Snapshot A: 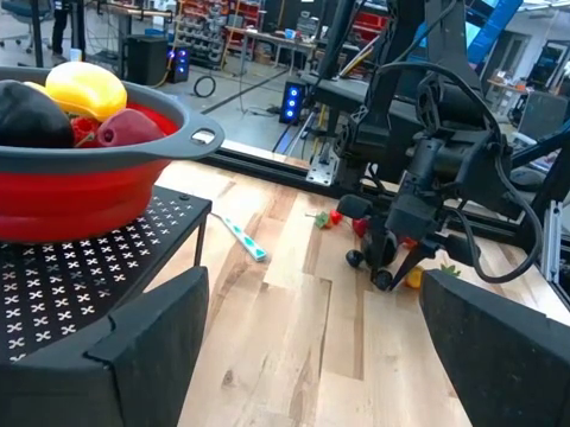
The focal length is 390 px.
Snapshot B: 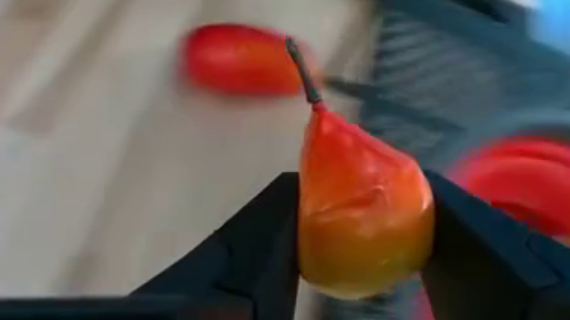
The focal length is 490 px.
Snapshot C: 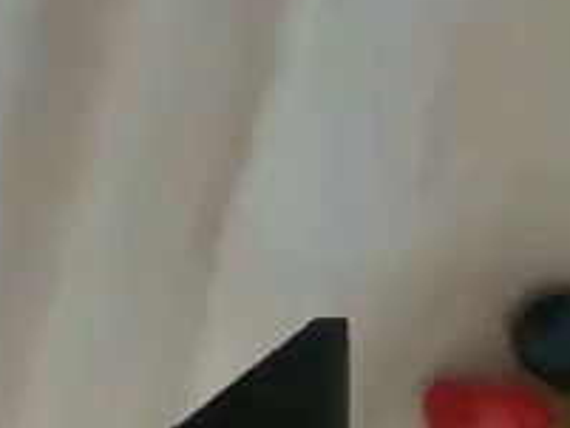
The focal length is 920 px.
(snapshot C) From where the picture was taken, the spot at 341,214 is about nine inches away.
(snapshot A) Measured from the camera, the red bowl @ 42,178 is seven inches away.
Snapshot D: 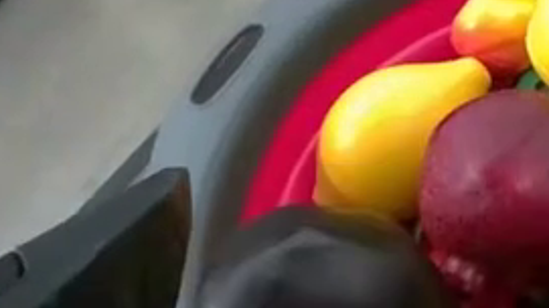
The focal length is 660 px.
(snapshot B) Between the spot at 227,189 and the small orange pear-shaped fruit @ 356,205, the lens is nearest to the small orange pear-shaped fruit @ 356,205.
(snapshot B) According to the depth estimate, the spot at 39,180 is fourteen inches from the camera.
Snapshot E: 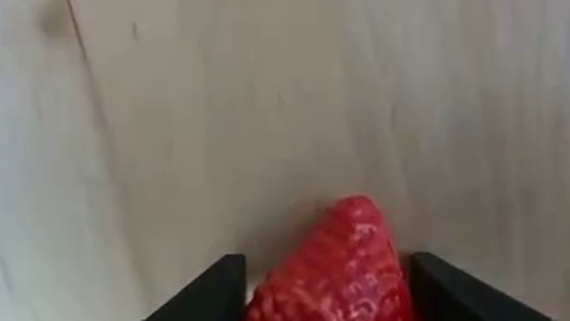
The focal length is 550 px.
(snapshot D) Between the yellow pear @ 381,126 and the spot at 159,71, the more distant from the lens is the spot at 159,71.
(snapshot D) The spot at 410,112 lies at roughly seven inches from the camera.
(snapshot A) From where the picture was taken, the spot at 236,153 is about twenty-five inches away.
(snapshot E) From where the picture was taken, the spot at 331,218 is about four inches away.
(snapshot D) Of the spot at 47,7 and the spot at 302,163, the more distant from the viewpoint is the spot at 47,7.
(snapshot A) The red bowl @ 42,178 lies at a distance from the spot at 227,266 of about nine inches.
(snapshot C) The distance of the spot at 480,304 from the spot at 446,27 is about three inches.
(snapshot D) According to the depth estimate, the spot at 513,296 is five inches from the camera.
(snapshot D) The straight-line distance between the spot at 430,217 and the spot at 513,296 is one inch.
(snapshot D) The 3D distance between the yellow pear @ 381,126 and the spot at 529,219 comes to two inches.
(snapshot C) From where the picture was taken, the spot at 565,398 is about eight inches away.
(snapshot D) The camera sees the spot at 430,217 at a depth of six inches.
